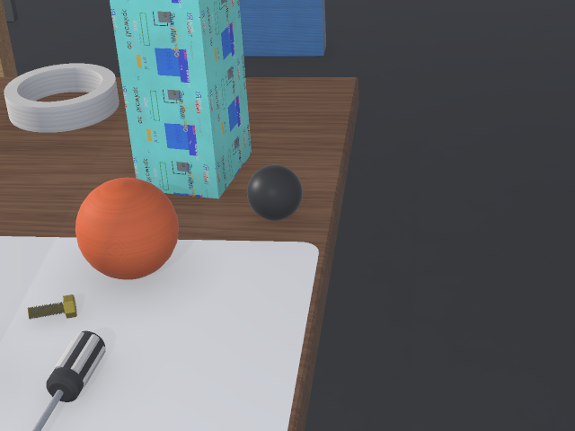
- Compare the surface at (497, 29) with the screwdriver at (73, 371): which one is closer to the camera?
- the screwdriver at (73, 371)
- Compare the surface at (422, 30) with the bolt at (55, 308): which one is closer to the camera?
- the bolt at (55, 308)
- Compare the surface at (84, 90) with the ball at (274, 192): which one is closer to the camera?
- the ball at (274, 192)
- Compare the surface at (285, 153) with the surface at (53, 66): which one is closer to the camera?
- the surface at (285, 153)
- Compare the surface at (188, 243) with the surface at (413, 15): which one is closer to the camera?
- the surface at (188, 243)
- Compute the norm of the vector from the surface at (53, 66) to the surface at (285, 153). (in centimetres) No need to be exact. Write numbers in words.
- twenty-seven centimetres
